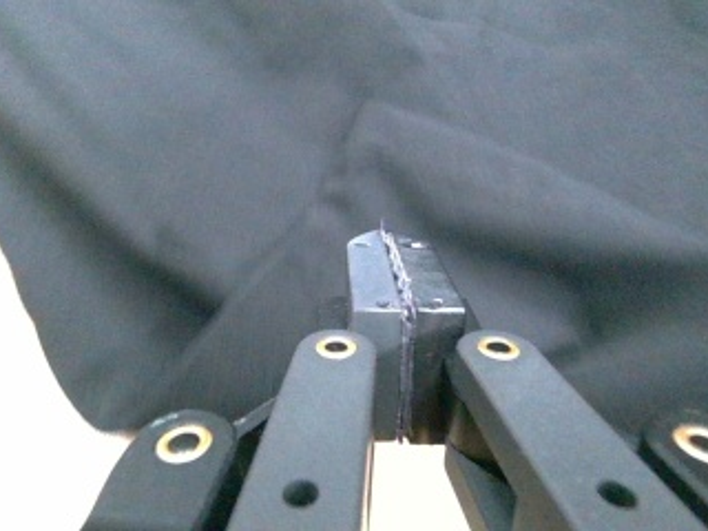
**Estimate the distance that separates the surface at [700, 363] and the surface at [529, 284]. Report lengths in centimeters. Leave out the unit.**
7.1

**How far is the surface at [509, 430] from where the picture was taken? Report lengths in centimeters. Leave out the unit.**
6.0

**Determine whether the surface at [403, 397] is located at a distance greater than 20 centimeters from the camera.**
No.

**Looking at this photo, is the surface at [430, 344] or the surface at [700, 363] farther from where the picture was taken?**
surface at [700, 363]

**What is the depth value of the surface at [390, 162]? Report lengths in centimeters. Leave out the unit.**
21.2

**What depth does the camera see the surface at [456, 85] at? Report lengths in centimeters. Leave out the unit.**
23.6

